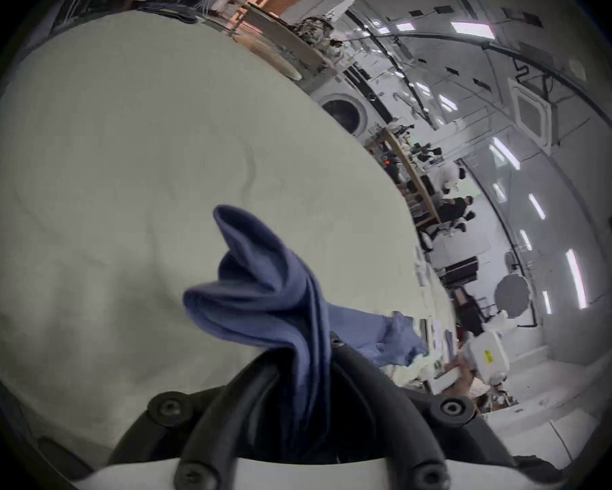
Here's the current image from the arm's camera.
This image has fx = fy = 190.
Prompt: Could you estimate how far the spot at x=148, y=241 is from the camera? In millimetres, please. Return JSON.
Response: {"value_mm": 154}

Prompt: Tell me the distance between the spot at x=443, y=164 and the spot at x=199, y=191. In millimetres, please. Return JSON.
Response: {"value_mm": 4064}

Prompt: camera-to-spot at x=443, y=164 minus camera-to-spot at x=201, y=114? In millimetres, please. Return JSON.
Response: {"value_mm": 2591}

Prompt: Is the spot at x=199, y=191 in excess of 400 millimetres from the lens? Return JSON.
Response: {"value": false}

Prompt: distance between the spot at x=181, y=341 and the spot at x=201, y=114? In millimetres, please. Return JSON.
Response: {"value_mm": 337}

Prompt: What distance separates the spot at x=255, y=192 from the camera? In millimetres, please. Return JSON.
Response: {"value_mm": 287}

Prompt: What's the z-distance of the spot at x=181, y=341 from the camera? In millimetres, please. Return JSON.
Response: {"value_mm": 148}

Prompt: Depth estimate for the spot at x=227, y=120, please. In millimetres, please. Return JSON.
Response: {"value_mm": 292}

